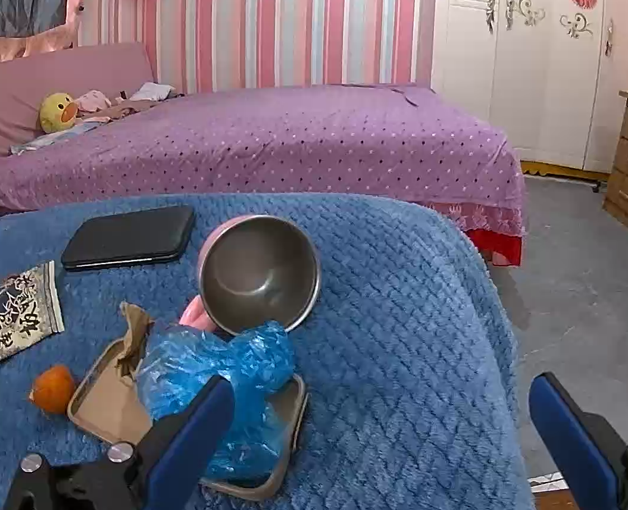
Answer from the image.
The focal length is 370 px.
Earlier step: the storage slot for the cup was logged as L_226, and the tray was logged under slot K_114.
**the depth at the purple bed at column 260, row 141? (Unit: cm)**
93.1 centimeters.

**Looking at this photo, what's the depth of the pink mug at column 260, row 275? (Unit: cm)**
27.9 centimeters.

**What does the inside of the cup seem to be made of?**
The inside of the cup looks like stainless steel or a similar metal.

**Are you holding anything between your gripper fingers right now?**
No, my gripper is open and there is nothing between its fingers.

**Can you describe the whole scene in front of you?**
I'm in a bedroom, looking over a surface covered with a textured blue blanket that holds a tray with a crumpled blue plastic bag, a pink cup with a metal interior, a dark flat case, a patterned packet and a small orange item. Behind it is a bed with a purple dotted cover and a yellow plush toy, set against a striped wall. White wardrobe doors stand at the back right, above a grey floor.

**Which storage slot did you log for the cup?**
The cup's storage slot was logged as L_226.

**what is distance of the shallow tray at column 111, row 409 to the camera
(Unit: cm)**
18.6 centimeters.

